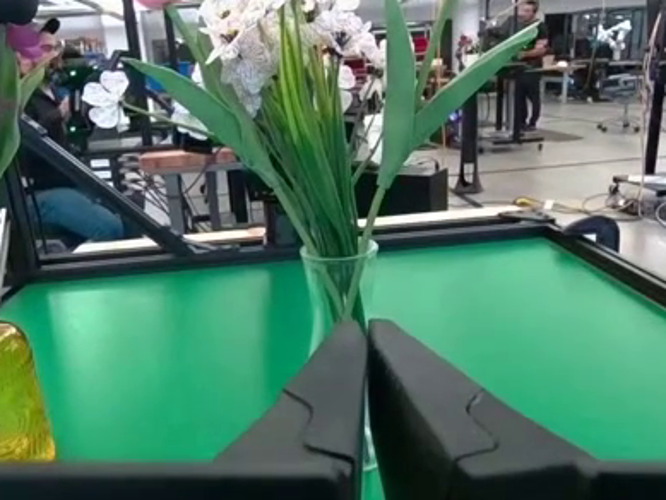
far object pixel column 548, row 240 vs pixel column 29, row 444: Pixel column 548, row 240.
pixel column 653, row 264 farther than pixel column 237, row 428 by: 247 cm.
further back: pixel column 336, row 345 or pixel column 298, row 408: Pixel column 336, row 345.
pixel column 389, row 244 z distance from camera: 76 cm.
